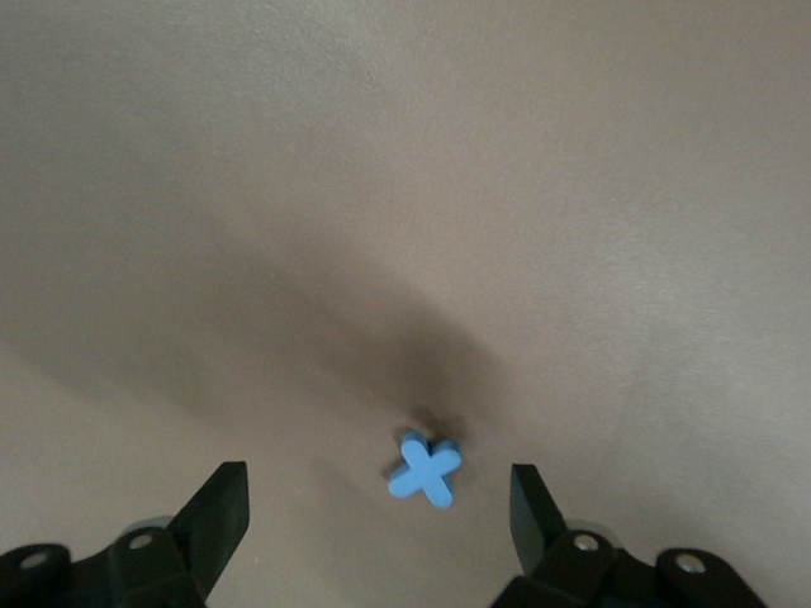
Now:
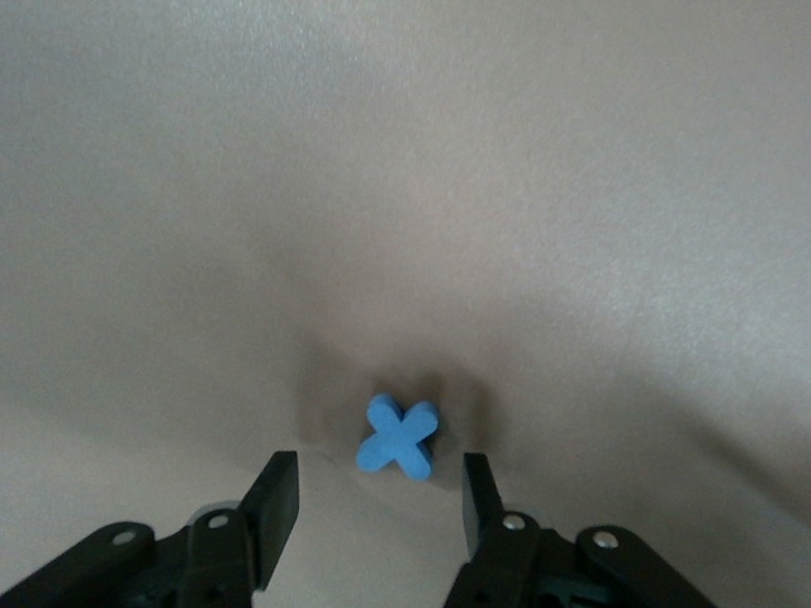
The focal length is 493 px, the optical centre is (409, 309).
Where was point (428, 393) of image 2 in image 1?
[452, 432]
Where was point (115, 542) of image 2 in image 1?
on the gripper
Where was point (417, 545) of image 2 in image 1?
[435, 562]
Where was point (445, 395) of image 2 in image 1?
[466, 432]
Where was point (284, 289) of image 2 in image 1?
[328, 334]
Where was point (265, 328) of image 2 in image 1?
[309, 367]
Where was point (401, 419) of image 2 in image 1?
[429, 454]
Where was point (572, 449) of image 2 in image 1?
[577, 483]
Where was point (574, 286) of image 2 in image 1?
[586, 342]
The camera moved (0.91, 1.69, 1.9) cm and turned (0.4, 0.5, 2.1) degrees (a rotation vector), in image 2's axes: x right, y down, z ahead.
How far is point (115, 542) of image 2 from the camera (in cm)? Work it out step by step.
Same point in image 1: it moves with the camera, so can't triangulate
Estimated depth ~ 10.3 cm
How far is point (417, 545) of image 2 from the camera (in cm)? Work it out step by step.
Same point in image 1: (435, 562)
Lens distortion: small
With the camera's turn undone = (435, 562) rotated by (-0.4, -0.5, -2.1) degrees = (440, 565)
Shift in x = 440 - 417 = 23 px
Pixels from centre = 440 - 409 = 31 px
Depth = (focal length * move right - pixels from centre * move ahead) / shift = (493 * 0.91 - 31 * 1.9) / 23 = (448.63 - 58.9) / 23 = 389.73 / 23 = 16.9 cm
